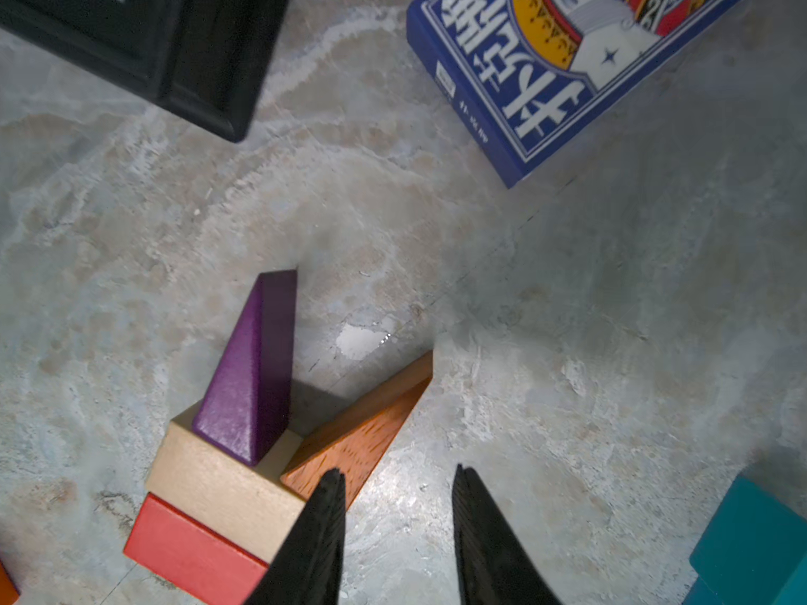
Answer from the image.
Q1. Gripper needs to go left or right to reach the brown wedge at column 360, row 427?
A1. Left.

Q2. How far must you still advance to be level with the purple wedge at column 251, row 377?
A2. 3.8 centimeters.

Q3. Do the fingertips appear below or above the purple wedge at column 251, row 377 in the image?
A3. Below.

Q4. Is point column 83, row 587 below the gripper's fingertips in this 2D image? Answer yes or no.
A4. Yes.

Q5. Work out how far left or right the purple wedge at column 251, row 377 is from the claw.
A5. Left 5.0 centimeters.

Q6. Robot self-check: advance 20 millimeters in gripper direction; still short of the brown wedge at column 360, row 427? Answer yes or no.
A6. Yes.

